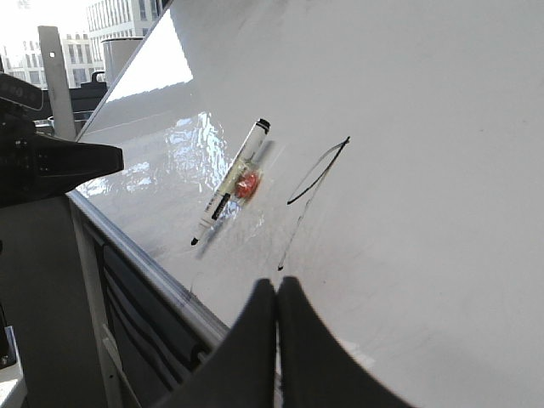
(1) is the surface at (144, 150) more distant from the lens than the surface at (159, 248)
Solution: Yes
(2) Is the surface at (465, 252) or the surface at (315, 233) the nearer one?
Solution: The surface at (465, 252)
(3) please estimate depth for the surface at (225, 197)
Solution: 39.9 centimetres
